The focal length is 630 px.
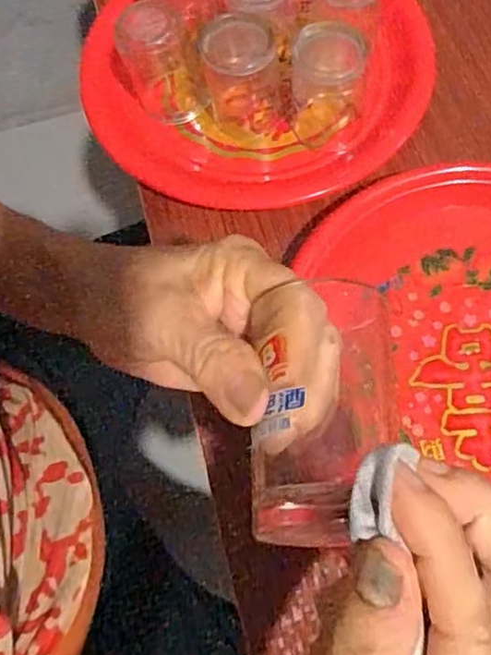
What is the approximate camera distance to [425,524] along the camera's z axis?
19.3 cm

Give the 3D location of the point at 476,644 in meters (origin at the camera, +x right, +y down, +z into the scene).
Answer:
(0.063, 0.081, 0.190)

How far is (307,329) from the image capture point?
0.230 meters

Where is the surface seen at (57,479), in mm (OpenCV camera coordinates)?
(-119, 90, 456)

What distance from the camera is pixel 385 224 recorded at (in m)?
0.401

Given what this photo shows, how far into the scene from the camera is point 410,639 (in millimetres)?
194

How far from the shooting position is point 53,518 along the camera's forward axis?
17.68 inches

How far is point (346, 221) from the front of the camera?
15.61 inches

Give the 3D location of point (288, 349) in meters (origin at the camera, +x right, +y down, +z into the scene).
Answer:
(0.016, 0.005, 0.225)

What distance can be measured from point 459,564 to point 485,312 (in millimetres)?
233

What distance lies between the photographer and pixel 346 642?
0.195 meters

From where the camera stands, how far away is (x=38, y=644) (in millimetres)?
431

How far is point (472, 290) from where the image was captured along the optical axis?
15.60 inches

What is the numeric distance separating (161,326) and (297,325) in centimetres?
5.0
